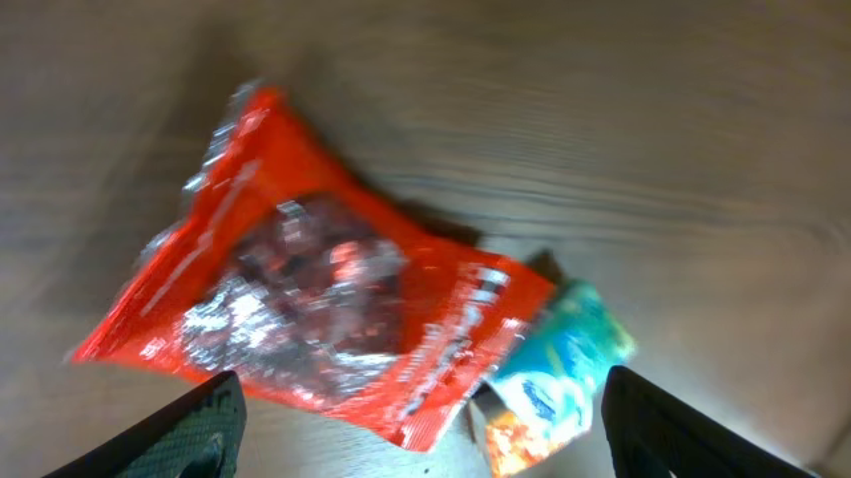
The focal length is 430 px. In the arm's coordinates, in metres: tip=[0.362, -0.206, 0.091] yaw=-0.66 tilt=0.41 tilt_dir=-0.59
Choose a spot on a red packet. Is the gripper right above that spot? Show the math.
Red packet: at (318, 298)
Going straight down, the gripper lands at: (345, 254)
Error right in the image ≈ -0.011 m
Error up in the image ≈ -0.015 m
Image right, in the arm's axes = (cos(yaw), sin(yaw)) = (cos(-0.66), sin(-0.66)) = (0.790, -0.613)
Image up, in the arm's axes = (-sin(yaw), cos(yaw)) = (0.613, 0.790)
Move = error right × image right + error up × image up = -0.011 × (0.790, -0.613) + (-0.015) × (0.613, 0.790) = (-0.018, -0.005) m
Goal = tip + move = (0.362, -0.206) + (-0.018, -0.005) = (0.344, -0.211) m
Length of the move = √((-0.018)² + (-0.005)²) = 0.019 m
Lined up (within 0.02 m)? 0.019 < 0.02, so yes
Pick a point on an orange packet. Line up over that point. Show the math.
Orange packet: at (432, 299)
Going straight down, the gripper lands at: (345, 254)
Error right in the image ≈ 0.035 m
Error up in the image ≈ -0.029 m
Image right, in the arm's axes = (cos(yaw), sin(yaw)) = (cos(-0.66), sin(-0.66)) = (0.790, -0.613)
Image up, in the arm's axes = (-sin(yaw), cos(yaw)) = (0.613, 0.790)
Move = error right × image right + error up × image up = 0.035 × (0.790, -0.613) + (-0.029) × (0.613, 0.790) = (0.010, -0.044) m
Goal = tip + move = (0.362, -0.206) + (0.010, -0.044) = (0.372, -0.250) m
Length of the move = √(0.010² + (-0.044)²) = 0.045 m
Lined up to begin with (within 0.02 m)? 0.045 ≥ 0.02, so no
